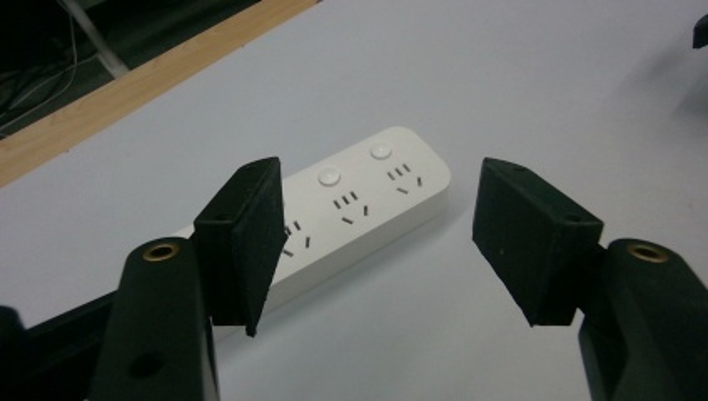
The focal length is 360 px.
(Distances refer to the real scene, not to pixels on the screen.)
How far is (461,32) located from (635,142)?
20.1 centimetres

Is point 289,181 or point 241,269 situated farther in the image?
point 289,181

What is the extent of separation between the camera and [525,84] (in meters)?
0.336

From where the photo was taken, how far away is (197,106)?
0.350 meters

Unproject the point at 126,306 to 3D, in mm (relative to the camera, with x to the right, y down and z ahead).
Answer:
(-38, 18, 60)

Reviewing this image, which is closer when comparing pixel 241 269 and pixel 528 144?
pixel 241 269

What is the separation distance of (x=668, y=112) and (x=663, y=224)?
0.118 metres

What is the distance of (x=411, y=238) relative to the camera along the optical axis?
0.256 metres

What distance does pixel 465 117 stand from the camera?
12.50 inches

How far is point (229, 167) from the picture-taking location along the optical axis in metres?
0.304

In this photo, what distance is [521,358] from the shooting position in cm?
20.7

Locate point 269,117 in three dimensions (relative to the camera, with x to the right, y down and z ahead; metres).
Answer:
(-0.078, -0.077, 0.335)

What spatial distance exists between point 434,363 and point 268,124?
239 mm

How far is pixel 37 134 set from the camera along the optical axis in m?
0.375

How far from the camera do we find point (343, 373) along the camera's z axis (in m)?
0.211

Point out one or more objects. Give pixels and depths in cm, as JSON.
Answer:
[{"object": "white power strip", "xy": [368, 196], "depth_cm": 23.9}]

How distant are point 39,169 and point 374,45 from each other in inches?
13.33

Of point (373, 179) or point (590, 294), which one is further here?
point (373, 179)
